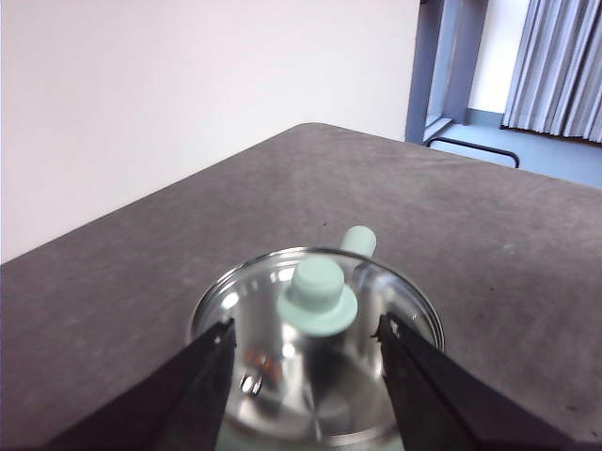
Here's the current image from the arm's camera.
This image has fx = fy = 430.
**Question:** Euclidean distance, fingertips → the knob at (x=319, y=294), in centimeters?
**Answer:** 12.2 centimeters

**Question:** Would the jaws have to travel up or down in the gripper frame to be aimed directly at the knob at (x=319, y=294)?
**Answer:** down

